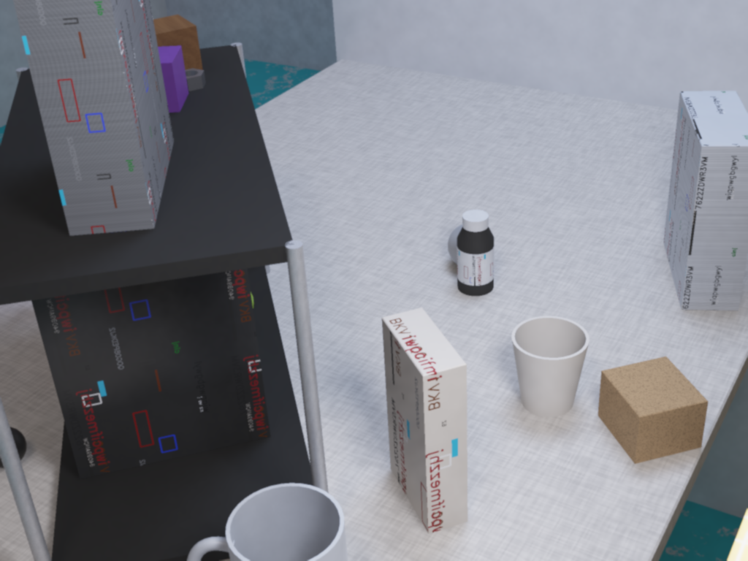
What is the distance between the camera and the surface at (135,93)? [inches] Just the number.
28.3
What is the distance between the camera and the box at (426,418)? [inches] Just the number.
31.6
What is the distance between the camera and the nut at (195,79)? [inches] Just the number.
39.0
